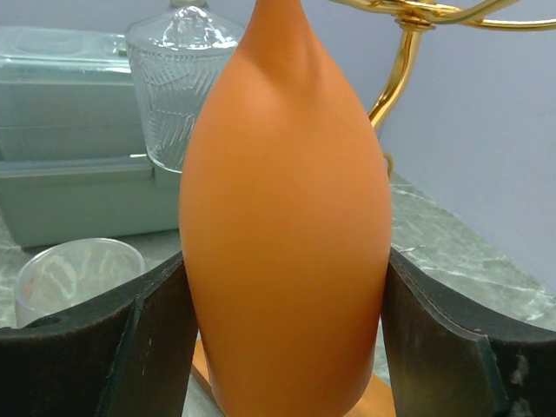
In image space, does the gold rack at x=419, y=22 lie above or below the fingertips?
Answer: Above.
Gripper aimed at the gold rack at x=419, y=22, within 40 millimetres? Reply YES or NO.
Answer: NO.
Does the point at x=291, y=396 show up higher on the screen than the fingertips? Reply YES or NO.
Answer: NO.
